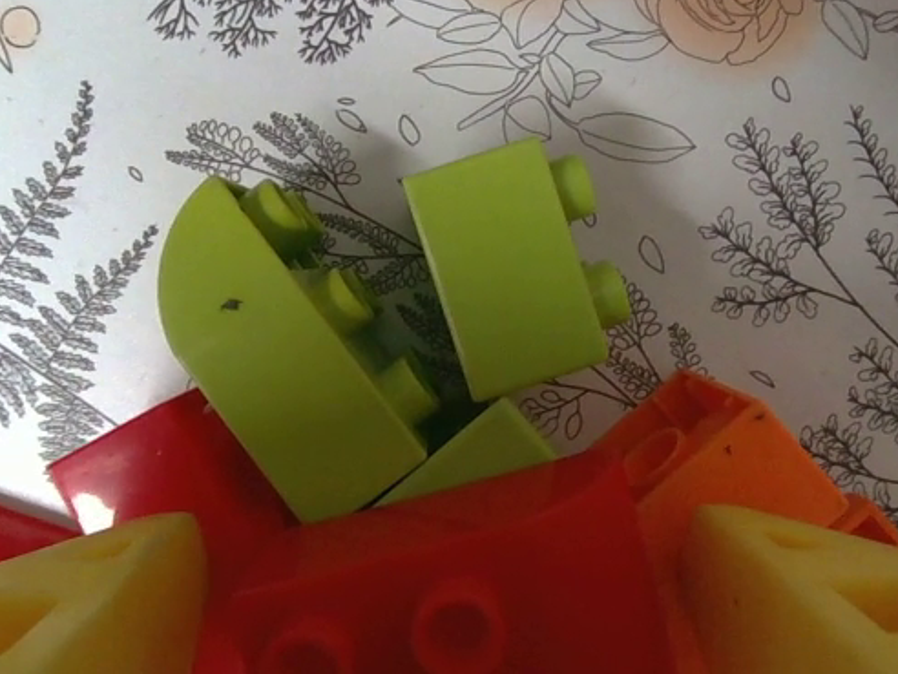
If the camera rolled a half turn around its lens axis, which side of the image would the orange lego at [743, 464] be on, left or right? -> left
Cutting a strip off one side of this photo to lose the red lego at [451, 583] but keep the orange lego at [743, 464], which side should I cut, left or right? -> left
